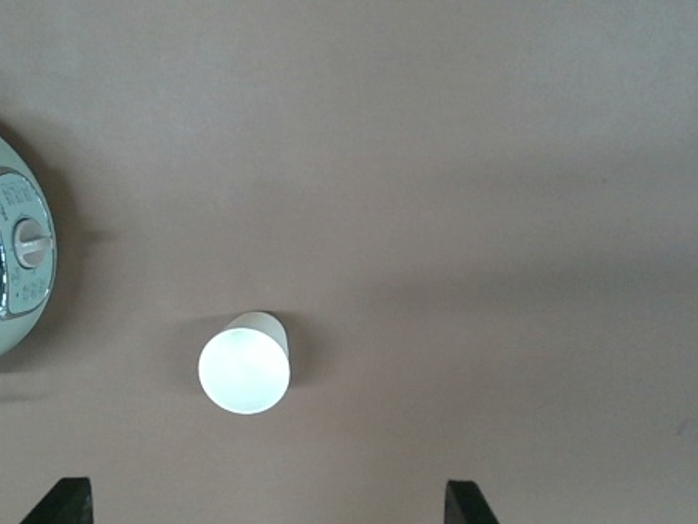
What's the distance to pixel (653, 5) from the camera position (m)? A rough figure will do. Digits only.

0.52

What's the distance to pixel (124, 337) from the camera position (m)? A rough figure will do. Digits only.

0.57

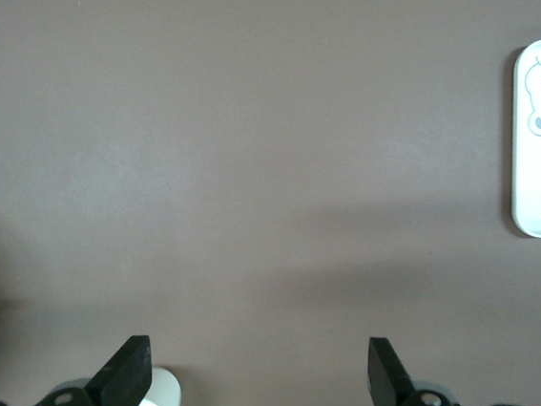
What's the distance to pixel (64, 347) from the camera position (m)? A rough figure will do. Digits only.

0.40

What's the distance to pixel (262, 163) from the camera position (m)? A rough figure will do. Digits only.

0.40

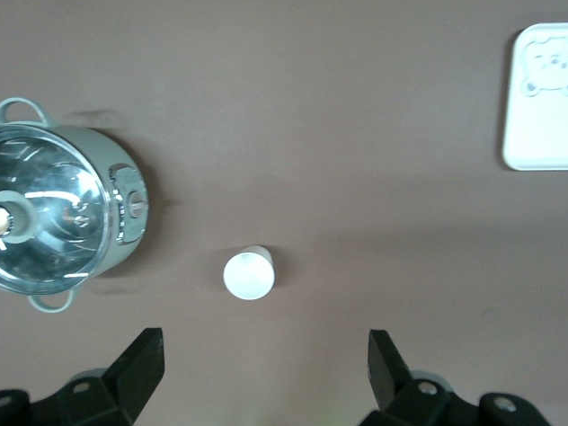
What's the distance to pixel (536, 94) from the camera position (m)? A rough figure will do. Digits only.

0.55

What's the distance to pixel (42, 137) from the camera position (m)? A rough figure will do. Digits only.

0.48

